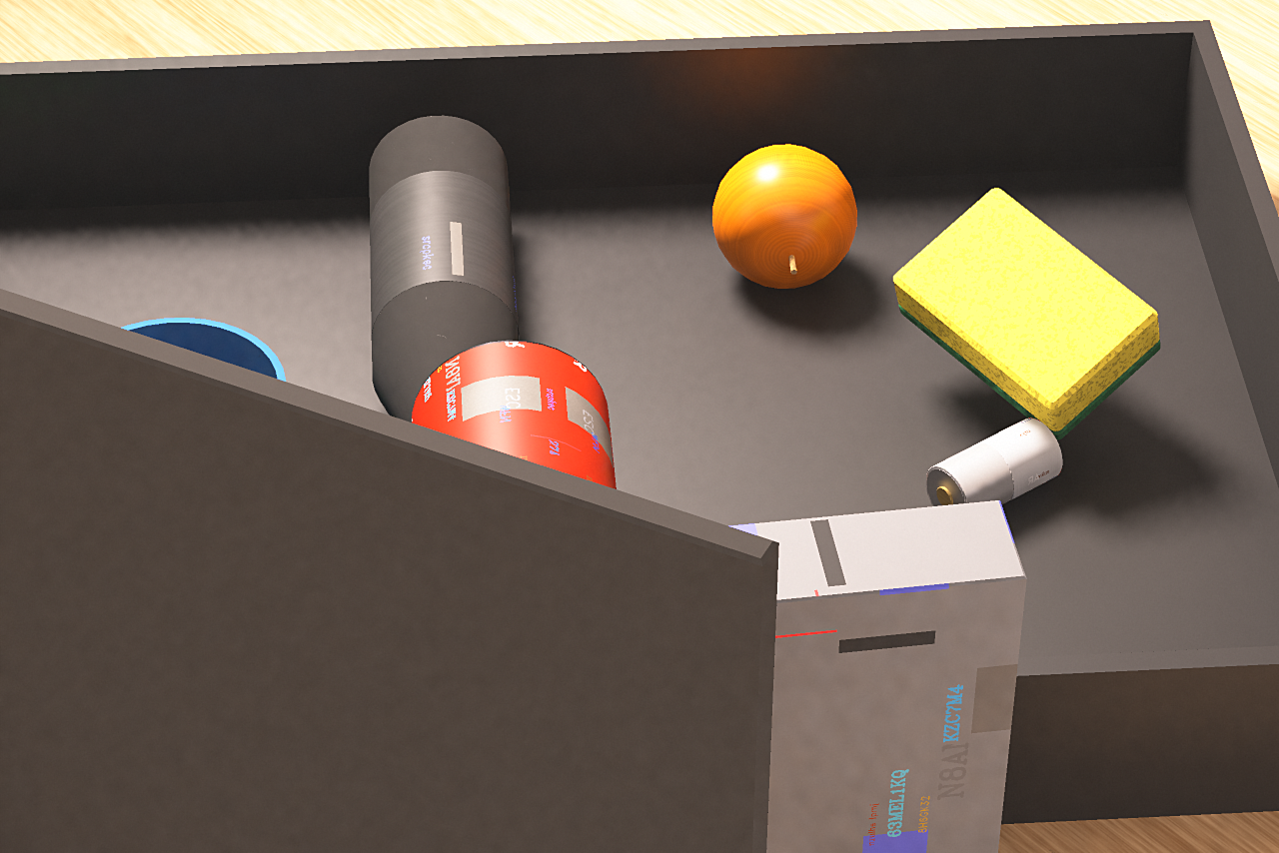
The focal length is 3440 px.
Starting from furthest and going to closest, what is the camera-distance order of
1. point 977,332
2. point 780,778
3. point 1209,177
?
1. point 1209,177
2. point 977,332
3. point 780,778

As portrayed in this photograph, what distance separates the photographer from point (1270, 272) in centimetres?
137.7

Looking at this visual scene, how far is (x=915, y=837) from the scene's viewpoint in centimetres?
117.3

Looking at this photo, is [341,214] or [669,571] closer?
[669,571]

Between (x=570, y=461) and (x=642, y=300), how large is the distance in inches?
10.27

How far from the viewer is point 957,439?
1.400m

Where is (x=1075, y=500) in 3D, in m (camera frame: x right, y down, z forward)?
(0.174, 0.030, 1.372)

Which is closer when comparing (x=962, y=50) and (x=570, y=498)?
(x=570, y=498)

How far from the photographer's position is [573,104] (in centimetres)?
150.0

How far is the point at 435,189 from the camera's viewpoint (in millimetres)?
1428

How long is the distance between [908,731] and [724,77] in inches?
17.37

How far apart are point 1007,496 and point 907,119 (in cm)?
23.1

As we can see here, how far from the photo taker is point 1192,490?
137.7cm

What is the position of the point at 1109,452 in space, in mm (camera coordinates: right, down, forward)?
(191, 11, 1394)

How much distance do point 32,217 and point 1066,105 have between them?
45.8 cm

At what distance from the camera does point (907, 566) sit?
1104 mm

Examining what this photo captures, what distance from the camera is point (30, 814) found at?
2.852ft

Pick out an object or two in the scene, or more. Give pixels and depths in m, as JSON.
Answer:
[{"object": "bottle", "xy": [437, 252], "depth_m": 1.396}, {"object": "battery", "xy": [997, 466], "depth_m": 1.351}]
